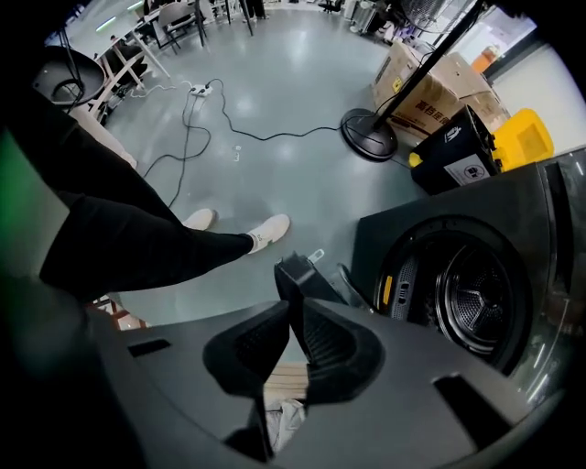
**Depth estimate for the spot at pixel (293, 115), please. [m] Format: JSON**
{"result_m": 0.692}

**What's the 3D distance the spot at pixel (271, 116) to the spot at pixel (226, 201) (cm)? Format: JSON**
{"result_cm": 58.2}

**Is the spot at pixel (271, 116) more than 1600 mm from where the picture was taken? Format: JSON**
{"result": false}

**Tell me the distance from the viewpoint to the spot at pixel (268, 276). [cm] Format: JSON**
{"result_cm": 66.4}

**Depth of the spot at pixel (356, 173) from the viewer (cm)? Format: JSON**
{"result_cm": 70.8}

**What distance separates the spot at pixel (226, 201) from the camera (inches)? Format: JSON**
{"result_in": 26.0}

